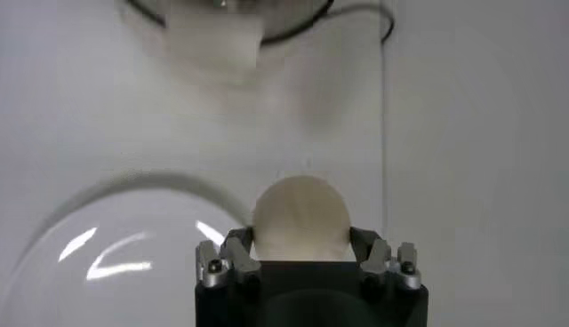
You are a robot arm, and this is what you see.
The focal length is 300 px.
[request] The spot at <515, 297> — depth? Answer in inches.
[reply] 22.5 inches
[request] distance from camera to the spot at <449, 234>? Answer in inches.
[reply] 21.4 inches
[request] Determine the distance from the spot at <226, 231> to the spot at <515, 297>. Answer in inches.
[reply] 22.7 inches
[request] Where along the depth axis is the spot at <405, 198>, counting from the camera? Answer in inches.
[reply] 20.7 inches
